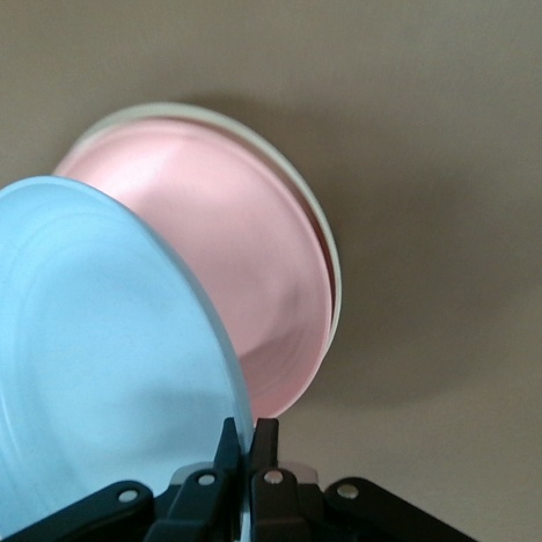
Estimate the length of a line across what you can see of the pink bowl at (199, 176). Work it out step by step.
Actual span ≈ 19.1 cm
Edge pixels: (125, 110), (325, 354)
Apparent span = √((325 − 125)² + (354 − 110)²) = 315 px
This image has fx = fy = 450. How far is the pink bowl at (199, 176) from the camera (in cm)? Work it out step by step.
Distance = focal length × actual span ÷ apparent span = 450 × 19.1 ÷ 315 = 27.3 cm
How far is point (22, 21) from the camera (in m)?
0.276
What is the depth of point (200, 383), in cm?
19.0
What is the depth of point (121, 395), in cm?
21.2
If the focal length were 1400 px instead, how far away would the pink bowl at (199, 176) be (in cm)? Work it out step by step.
Distance = focal length × actual span ÷ apparent span = 1400 × 19.1 ÷ 315 = 84.9 cm
